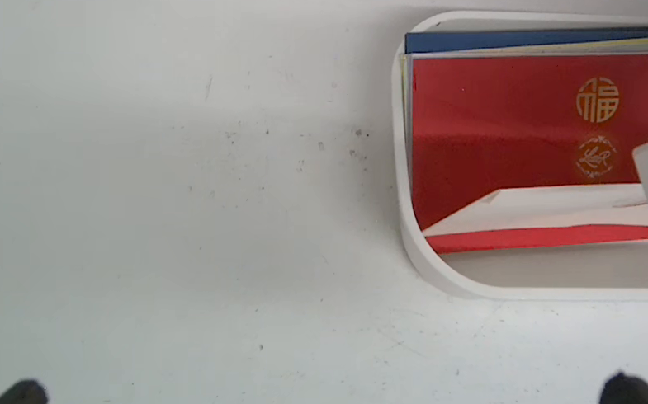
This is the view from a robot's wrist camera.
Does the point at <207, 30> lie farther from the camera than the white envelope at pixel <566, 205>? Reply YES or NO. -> YES.
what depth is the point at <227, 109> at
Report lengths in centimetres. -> The point at <227, 109> sits 37.5 cm from the camera.
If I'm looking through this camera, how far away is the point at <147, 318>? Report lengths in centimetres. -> The point at <147, 318> is at a depth of 33.5 cm.
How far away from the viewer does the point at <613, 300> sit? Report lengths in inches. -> Relative to the camera, the point at <613, 300> sits at a depth of 13.6 in.
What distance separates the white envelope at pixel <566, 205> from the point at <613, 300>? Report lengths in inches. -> Going straight from the white envelope at pixel <566, 205> to the point at <613, 300> covers 3.5 in.
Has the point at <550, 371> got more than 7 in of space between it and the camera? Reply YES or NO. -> YES.
